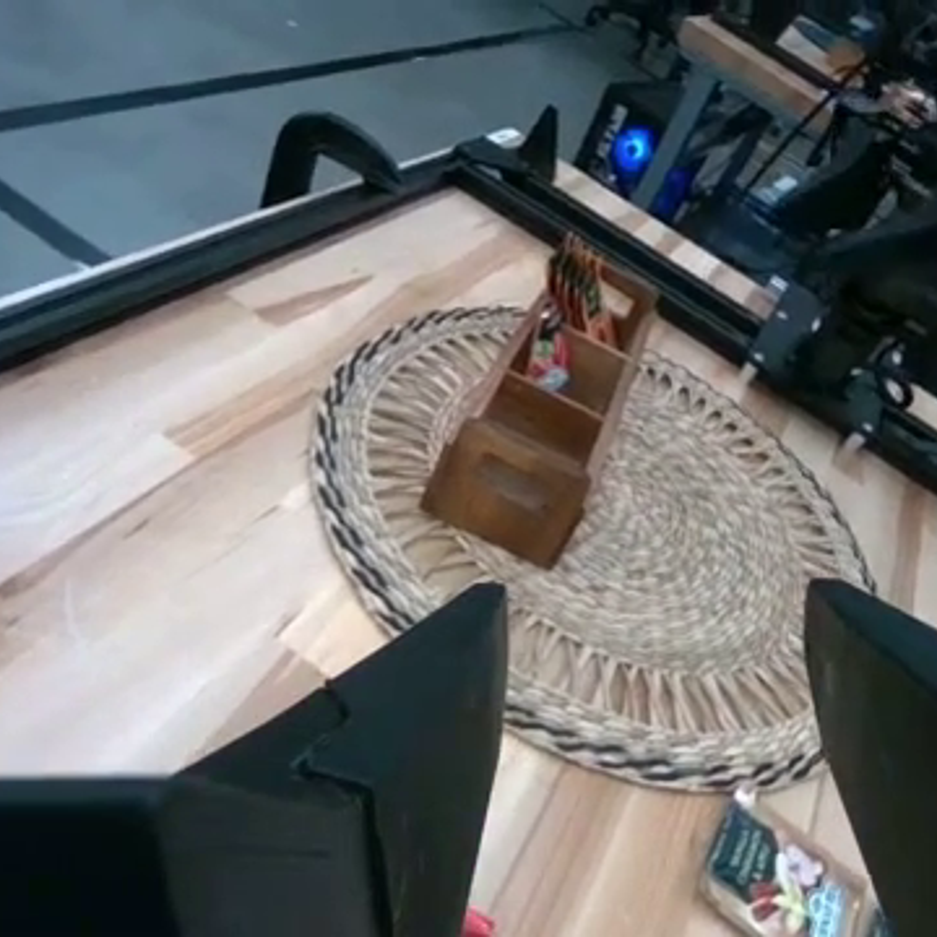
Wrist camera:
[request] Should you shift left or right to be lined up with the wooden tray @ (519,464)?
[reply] left
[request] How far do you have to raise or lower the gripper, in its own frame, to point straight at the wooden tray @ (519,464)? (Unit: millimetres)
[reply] 83 down
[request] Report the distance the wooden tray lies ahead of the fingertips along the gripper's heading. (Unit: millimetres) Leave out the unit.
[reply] 303
